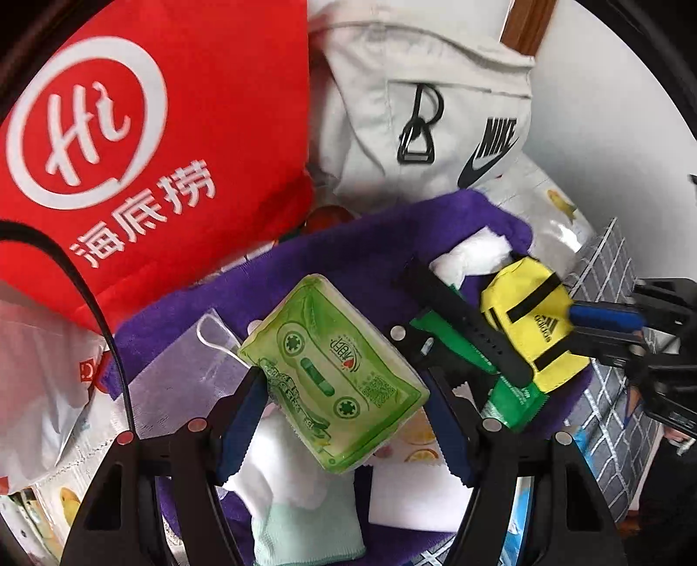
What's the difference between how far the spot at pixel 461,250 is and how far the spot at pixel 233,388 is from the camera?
around 4.9 cm
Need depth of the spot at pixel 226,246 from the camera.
around 17.0 cm
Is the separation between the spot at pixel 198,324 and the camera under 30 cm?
yes
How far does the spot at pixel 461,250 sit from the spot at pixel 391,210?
around 6.5 cm
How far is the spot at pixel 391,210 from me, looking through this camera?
around 19.3 cm
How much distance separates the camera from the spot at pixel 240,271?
around 16.2 cm
